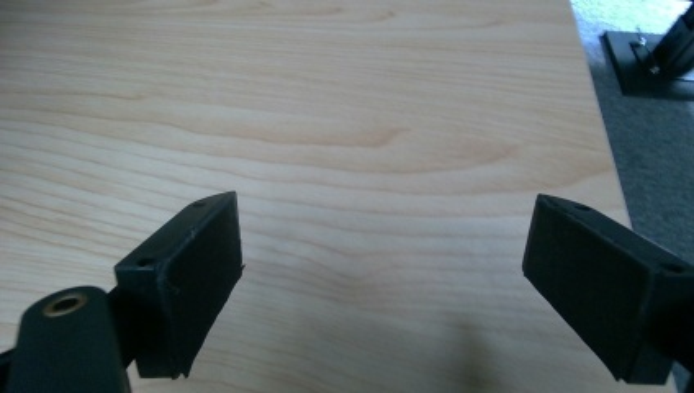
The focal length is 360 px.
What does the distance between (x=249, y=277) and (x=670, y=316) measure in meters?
0.115

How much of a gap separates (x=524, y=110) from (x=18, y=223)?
228 mm

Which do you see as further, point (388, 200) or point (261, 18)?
point (261, 18)

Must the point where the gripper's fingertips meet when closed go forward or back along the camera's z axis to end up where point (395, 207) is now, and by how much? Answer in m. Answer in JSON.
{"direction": "forward", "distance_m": 0.032}

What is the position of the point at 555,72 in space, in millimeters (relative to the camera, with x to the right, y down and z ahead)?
(109, -64, 184)

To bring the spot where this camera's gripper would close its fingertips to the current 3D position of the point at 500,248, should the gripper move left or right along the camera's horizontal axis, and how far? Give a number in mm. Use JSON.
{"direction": "right", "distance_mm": 49}

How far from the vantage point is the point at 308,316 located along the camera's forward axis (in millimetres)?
122

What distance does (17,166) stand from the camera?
0.161 m

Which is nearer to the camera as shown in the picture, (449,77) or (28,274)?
(28,274)

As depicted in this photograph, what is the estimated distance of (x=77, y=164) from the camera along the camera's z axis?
0.161 m

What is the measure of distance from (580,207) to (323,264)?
8.3 centimetres

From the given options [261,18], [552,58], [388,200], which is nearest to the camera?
[388,200]

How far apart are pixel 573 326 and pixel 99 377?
92 millimetres

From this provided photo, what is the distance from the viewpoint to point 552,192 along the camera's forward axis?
14.5cm

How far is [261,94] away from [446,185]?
10.3 cm

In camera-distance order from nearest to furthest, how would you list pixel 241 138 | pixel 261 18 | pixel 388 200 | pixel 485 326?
1. pixel 485 326
2. pixel 388 200
3. pixel 241 138
4. pixel 261 18

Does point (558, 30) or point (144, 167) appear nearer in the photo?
point (144, 167)

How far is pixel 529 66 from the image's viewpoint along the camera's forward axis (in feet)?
0.615

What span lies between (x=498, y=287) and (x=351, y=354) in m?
0.056

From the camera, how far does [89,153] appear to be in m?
0.164

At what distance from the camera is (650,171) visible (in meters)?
0.884

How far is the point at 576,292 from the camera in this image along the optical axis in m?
0.080

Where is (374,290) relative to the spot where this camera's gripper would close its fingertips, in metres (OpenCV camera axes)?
(0.001, 0.027, 0.014)

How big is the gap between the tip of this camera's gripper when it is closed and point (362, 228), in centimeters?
2.8

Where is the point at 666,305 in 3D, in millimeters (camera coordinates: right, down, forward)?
(57, 20, 63)

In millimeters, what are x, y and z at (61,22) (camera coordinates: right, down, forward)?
(-182, -111, 225)

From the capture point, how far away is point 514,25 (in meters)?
0.208
